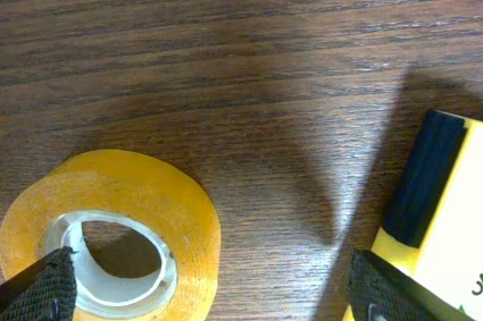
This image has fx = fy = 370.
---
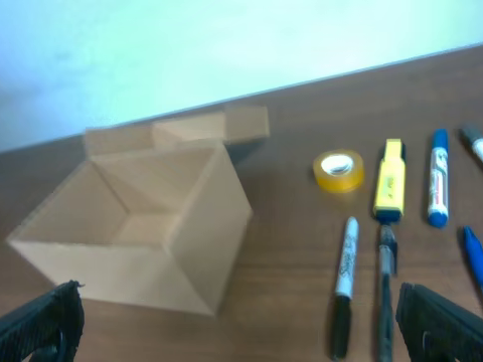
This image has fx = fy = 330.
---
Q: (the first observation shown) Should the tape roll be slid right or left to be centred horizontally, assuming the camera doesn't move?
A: Right
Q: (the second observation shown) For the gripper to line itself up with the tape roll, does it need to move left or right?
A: Right
